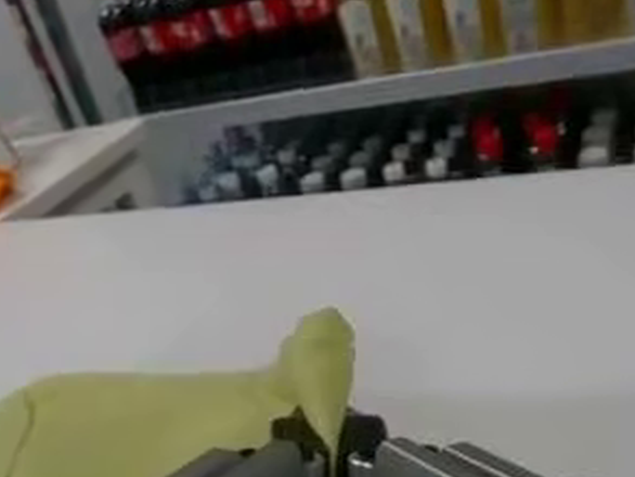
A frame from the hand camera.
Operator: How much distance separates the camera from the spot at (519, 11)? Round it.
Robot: 92 centimetres
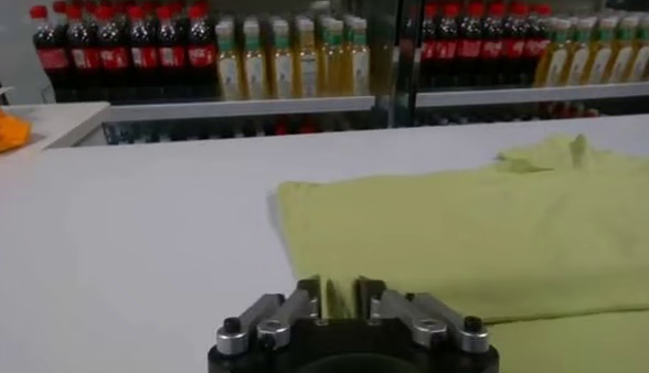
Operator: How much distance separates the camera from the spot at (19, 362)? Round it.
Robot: 20 centimetres
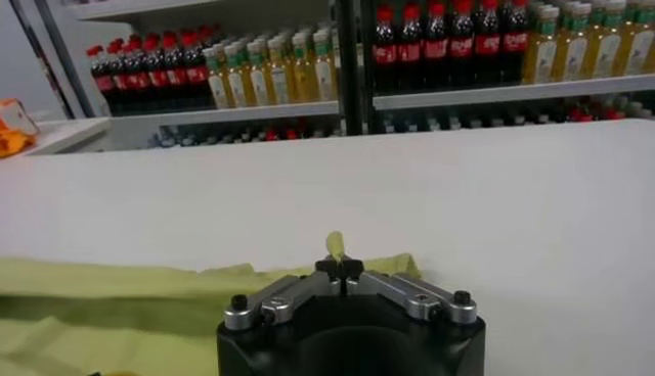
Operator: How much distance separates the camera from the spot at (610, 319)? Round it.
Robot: 24 centimetres
